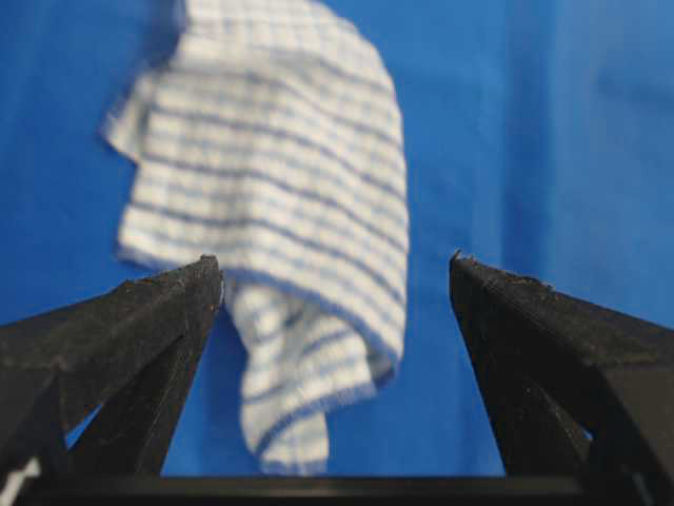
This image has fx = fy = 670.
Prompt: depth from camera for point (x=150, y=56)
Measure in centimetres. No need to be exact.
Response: 42 centimetres

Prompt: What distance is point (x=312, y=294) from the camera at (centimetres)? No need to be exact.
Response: 33 centimetres

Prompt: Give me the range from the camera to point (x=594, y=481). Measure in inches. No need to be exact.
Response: 4 inches

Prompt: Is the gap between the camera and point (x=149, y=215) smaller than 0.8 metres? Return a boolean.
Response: true

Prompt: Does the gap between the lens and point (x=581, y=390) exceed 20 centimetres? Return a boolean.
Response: false

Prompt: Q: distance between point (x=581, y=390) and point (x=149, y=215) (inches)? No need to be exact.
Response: 12 inches

